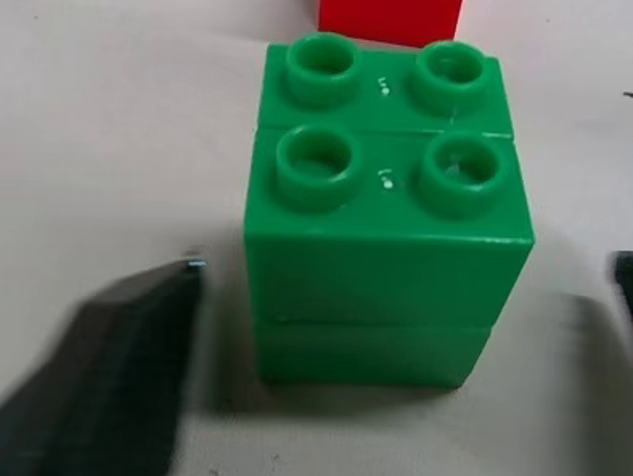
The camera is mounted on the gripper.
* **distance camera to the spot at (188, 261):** 4.1 inches
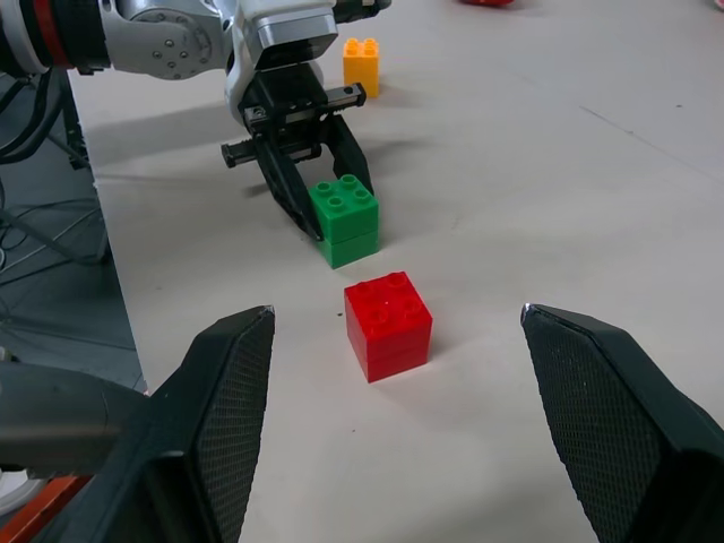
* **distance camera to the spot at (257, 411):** 3.4 inches
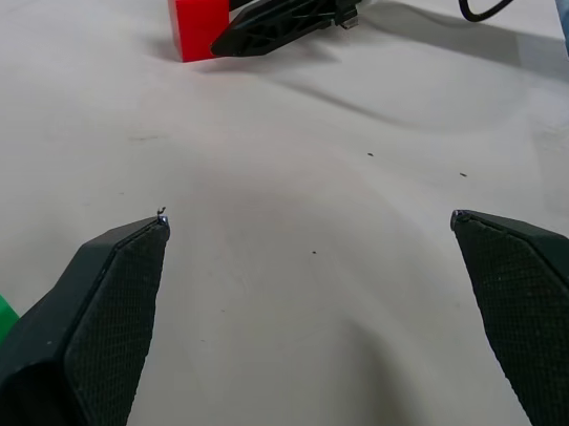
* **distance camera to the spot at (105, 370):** 2.6 inches
